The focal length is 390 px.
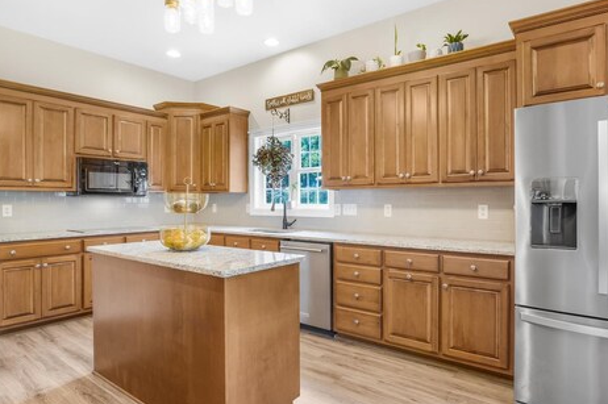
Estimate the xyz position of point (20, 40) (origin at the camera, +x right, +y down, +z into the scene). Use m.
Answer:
(-3.14, -1.81, 4.57)

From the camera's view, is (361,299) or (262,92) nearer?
(361,299)

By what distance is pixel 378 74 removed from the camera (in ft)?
11.8

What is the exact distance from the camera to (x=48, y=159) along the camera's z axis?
442 centimetres

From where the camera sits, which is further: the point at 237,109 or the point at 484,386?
the point at 237,109

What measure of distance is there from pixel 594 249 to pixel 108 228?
5293 millimetres

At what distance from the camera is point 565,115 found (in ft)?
6.96

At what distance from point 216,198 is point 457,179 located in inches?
146

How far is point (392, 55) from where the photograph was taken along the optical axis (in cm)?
379

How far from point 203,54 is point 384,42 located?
2.42 meters

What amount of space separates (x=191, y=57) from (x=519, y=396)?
201 inches

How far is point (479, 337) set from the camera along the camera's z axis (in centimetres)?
272

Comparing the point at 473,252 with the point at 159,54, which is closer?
the point at 473,252

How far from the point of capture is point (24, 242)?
159 inches

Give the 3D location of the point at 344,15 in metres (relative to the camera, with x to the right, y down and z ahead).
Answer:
(0.42, -1.89, 3.89)

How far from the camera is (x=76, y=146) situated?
464 centimetres

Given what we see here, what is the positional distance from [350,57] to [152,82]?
313cm

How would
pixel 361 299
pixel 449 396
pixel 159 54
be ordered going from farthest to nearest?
1. pixel 159 54
2. pixel 361 299
3. pixel 449 396

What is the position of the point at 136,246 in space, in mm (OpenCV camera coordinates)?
(-1147, 310, 2760)

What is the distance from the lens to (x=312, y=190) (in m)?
4.69

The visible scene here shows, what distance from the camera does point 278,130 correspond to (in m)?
4.99

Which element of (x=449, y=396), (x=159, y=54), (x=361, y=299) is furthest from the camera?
(x=159, y=54)

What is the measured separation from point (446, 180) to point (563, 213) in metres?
1.11
